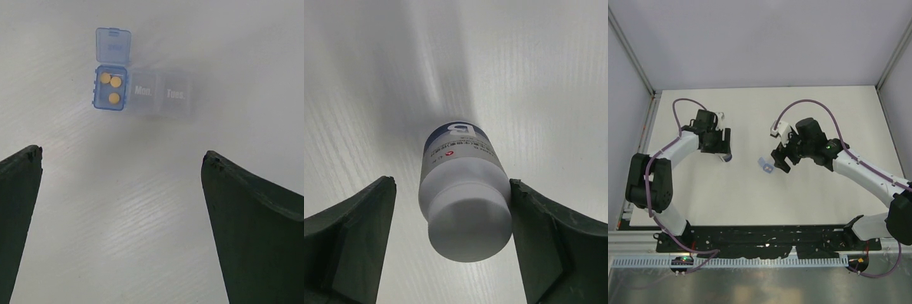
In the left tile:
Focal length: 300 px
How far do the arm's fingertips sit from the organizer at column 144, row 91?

approx. 5 inches

